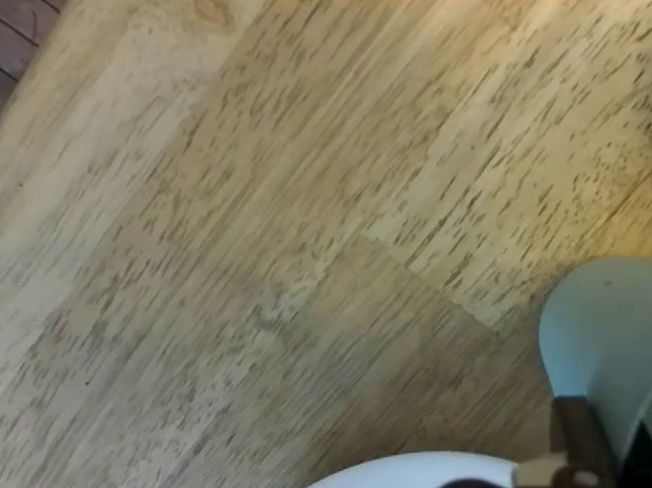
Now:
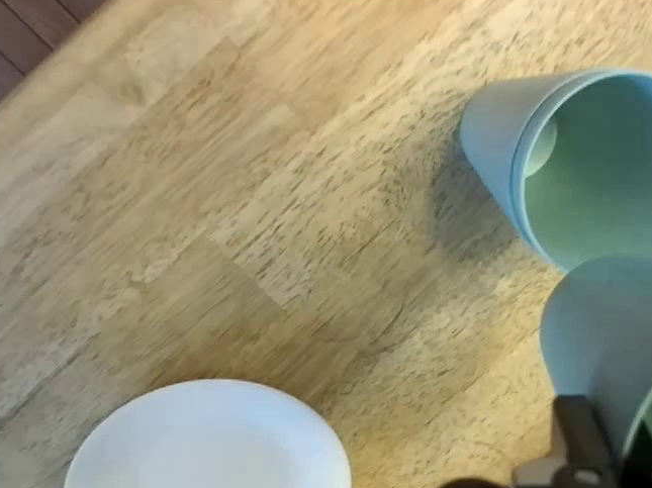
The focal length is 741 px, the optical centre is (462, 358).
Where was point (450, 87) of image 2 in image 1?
out of view
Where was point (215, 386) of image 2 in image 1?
[406, 464]
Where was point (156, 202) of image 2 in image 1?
[279, 191]
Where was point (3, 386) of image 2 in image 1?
out of view
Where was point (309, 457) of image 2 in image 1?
out of view
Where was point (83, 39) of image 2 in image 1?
out of view
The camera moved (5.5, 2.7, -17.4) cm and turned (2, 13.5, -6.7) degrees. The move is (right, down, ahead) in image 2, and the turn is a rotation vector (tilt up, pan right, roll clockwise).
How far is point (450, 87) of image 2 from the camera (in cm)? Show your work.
Same point in image 1: out of view, so can't triangulate
Depth by eye ≈ 42.2 cm
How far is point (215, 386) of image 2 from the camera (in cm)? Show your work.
Same point in image 1: (406, 464)
Lens distortion: small
With the camera's turn undone = (406, 464) rotated by (-2, -13.5, 6.7) degrees = (209, 478)
Disparity in y = 478 − 386 = 92 px
Pixels from centre = 478 − 358 = 120 px
Depth = (focal length × move down − pixels from centre × move ahead) ÷ disparity = (741 × 2.7 − 120 × (-17.4)) ÷ 92 = (2000.7 − (-2088)) ÷ 92 = 4088.7 ÷ 92 = 44.4 cm
